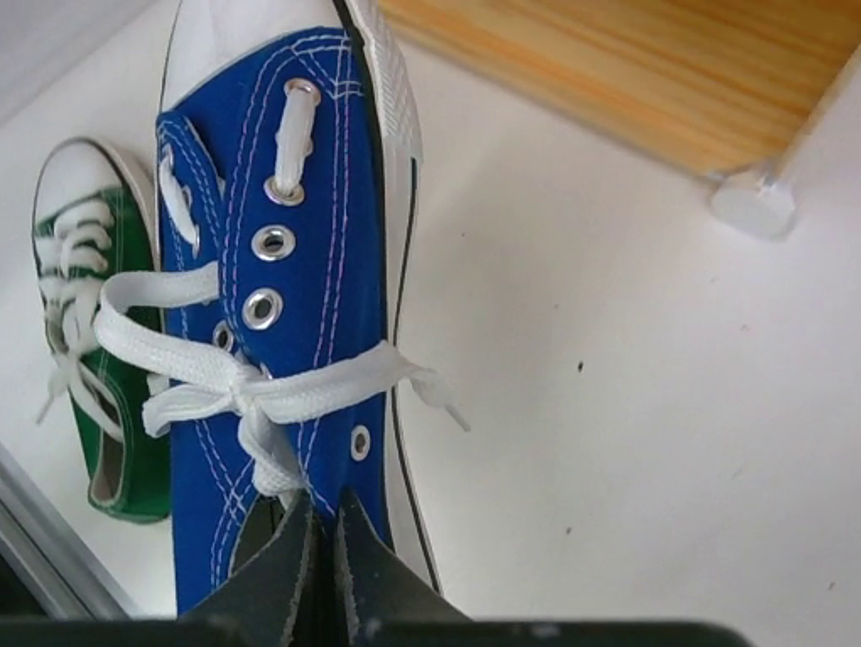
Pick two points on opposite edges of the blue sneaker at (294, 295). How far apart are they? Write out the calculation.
Real size ≈ 7.3 cm
Edges: (97, 324), (401, 280)
Size in pixels = √((401 − 97)² + (324 − 280)²) = 307 px
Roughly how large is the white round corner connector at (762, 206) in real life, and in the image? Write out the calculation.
Real size ≈ 3.9 cm
Edges: (720, 187), (794, 220)
Size in pixels = √((794 − 720)² + (220 − 187)²) = 81 px
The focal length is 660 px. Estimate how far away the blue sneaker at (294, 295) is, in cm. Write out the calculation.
Depth = focal length × real size ÷ size in pixels = 660 × 7.3 ÷ 307 = 15.7 cm
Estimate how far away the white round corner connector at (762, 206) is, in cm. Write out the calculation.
Depth = focal length × real size ÷ size in pixels = 660 × 3.9 ÷ 81 = 31.8 cm
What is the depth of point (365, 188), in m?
0.158
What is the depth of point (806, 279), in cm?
33.1
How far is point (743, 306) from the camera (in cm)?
33.7
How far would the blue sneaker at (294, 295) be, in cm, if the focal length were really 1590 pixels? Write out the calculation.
Depth = focal length × real size ÷ size in pixels = 1590 × 7.3 ÷ 307 = 37.8 cm
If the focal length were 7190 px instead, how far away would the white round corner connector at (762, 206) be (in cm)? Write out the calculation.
Depth = focal length × real size ÷ size in pixels = 7190 × 3.9 ÷ 81 = 346.2 cm
